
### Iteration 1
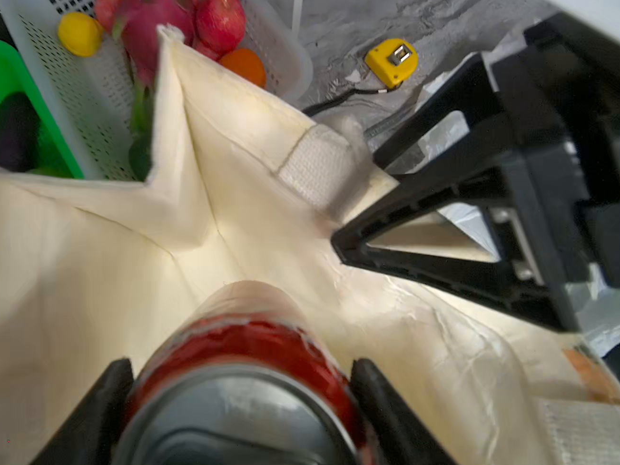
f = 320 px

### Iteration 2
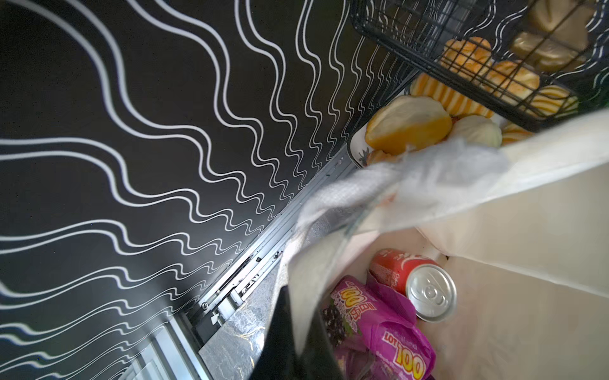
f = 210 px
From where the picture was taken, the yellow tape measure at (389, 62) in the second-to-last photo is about 44 centimetres away.

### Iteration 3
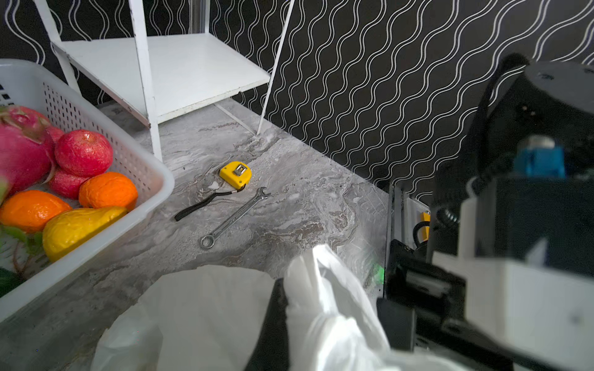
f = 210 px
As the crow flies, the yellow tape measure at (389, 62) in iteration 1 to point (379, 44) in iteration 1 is 3 centimetres.
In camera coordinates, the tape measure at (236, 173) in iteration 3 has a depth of 44 centimetres.
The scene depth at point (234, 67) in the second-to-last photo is 14 centimetres.
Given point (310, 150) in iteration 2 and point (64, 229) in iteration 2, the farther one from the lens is point (310, 150) in iteration 2.
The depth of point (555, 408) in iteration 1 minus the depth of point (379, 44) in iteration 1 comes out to -27 centimetres.
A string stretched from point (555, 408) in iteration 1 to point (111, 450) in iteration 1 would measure 18 centimetres.
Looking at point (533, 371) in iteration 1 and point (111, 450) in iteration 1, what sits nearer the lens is point (111, 450) in iteration 1.
